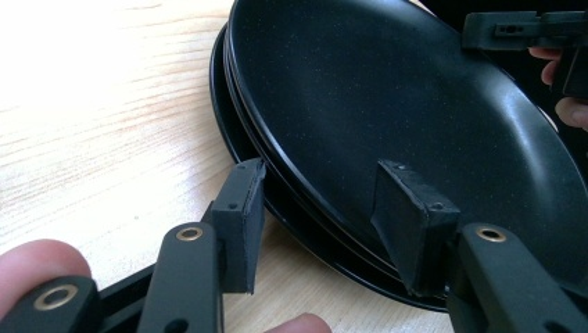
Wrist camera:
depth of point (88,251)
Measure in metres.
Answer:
Looks like 0.105 m.
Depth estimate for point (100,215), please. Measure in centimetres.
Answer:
11.2 cm, roughly.
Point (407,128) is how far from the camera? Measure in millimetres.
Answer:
Somewhere near 186 mm.
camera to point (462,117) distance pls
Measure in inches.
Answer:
Looks like 8.0 in.
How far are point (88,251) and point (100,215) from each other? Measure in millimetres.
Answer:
14 mm
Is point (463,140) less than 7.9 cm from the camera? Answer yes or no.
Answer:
No.
